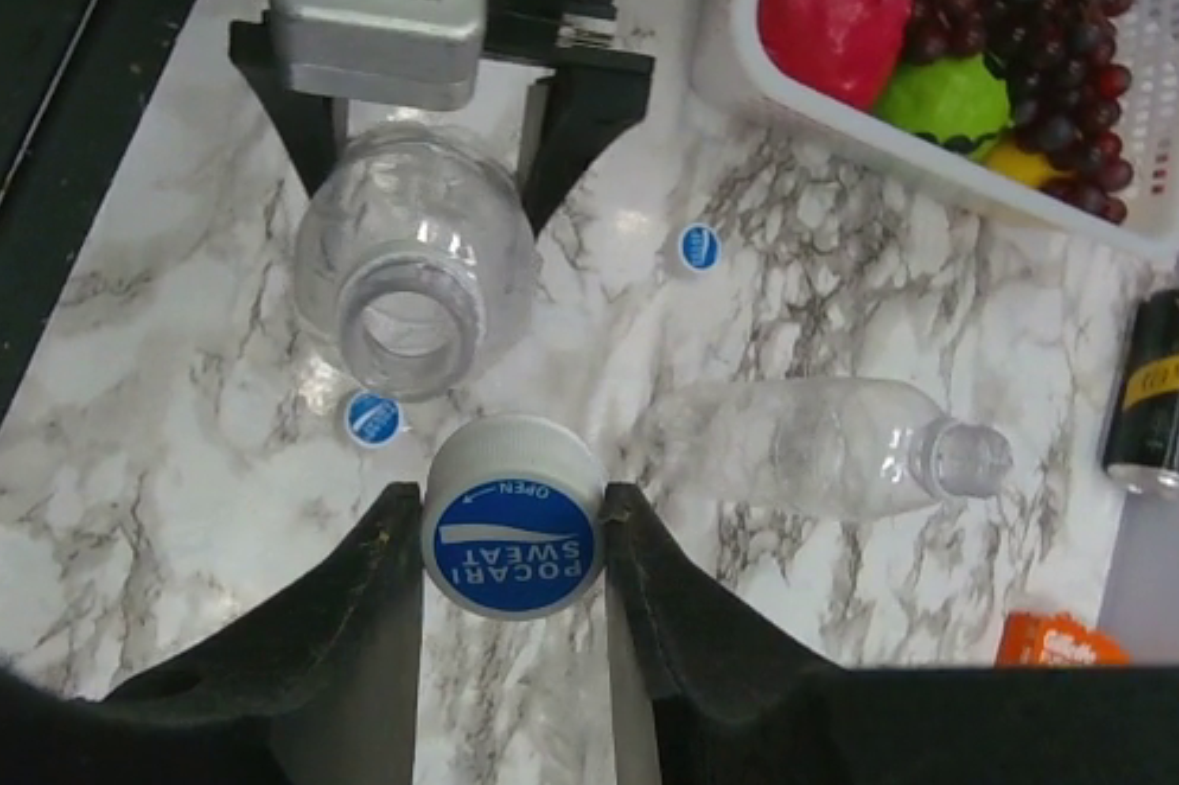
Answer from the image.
if the fingers only open to 1 inch, is the bottle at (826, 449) too wide for them? Yes.
With the camera as the reference point, is the bottle farther or closer than the cap at (515, 484)? Farther.
Determine whether the bottle must move left or right to become horizontally centred in the image. Left.
Toward which side of the frame must the cap at (515, 484) be moved to get to the bottle? Say left or right. Right.
